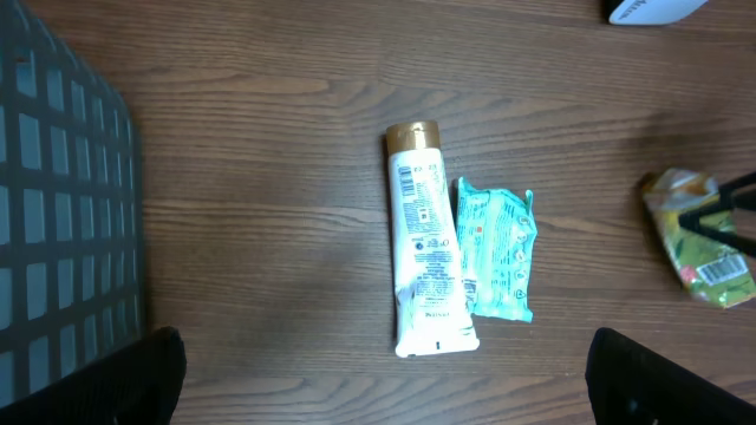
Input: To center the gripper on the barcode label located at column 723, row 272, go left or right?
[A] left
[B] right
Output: B
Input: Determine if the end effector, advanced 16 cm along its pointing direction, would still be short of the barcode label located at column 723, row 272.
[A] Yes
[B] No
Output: A
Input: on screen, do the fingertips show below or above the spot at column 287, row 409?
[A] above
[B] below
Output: A
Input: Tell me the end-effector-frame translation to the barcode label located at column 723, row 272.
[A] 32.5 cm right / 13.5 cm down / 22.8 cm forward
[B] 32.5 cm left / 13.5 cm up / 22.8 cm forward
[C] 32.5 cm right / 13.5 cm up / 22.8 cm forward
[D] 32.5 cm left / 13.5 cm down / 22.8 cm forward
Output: A
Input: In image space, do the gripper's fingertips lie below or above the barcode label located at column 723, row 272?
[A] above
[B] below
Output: B
